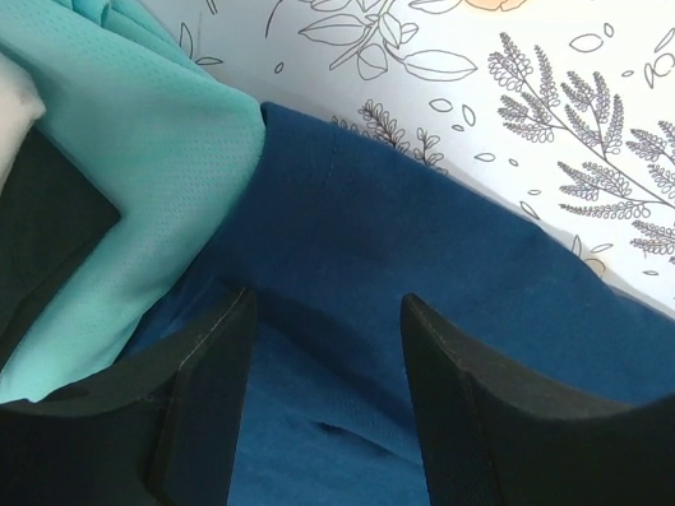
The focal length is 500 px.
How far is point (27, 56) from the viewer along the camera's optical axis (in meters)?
0.113

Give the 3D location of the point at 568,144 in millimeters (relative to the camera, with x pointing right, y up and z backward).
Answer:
(69, 33, -150)

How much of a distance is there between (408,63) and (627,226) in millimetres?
89

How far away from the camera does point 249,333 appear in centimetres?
14.6

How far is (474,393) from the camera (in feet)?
0.256

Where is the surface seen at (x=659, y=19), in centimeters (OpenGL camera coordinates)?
(8.7, 6.3, -13.4)

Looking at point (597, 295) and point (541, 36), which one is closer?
point (541, 36)

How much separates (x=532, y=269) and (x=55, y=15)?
0.148m

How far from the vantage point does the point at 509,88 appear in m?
0.143

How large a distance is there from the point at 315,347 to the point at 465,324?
0.051 meters

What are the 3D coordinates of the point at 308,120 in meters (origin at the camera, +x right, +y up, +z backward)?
(-0.008, 0.036, -0.135)

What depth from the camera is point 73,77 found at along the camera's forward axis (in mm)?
115

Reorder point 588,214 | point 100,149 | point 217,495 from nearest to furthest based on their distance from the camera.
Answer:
point 217,495 → point 100,149 → point 588,214

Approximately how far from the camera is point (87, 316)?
5.93 inches

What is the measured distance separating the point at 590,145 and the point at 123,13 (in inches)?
5.36

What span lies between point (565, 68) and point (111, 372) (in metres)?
0.138

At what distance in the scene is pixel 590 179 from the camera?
0.510 ft

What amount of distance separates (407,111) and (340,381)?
0.095 m

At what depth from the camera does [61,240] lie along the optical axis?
0.455ft

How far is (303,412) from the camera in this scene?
0.181 m

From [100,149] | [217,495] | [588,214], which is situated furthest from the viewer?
[588,214]

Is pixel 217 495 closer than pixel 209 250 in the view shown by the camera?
Yes
